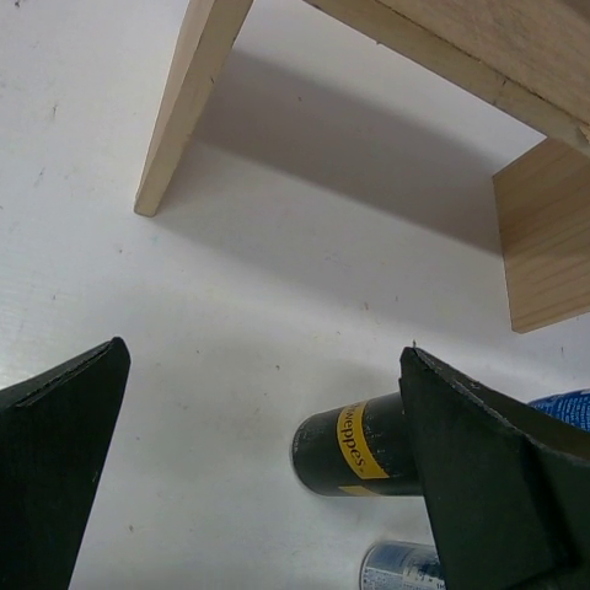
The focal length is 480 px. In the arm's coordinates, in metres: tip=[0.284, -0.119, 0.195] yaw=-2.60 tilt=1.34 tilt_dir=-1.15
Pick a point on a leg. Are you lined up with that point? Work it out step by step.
Leg: at (213, 21)
Going straight down, the gripper lands at: (135, 435)
Error right in the picture ~ -0.025 m, ignoring height (the point only appears right of the landing spot because of the viewpoint)
Error up in the picture ~ 0.149 m
Picture right, in the arm's axes = (cos(yaw), sin(yaw)) = (cos(-2.60), sin(-2.60)) = (-0.857, -0.516)
Picture up, in the arm's axes = (-sin(yaw), cos(yaw)) = (0.516, -0.857)
Move = error right * picture right + error up * picture up = -0.025 * (-0.857, -0.516) + 0.149 * (0.516, -0.857) = (0.098, -0.115) m
New position = tip + move = (0.284, -0.119) + (0.098, -0.115) = (0.382, -0.234) m
Distance to move = sqrt(0.098**2 + (-0.115)**2) = 0.151 m
Lined up (within 0.02 m)? 0.151 >= 0.02, so no
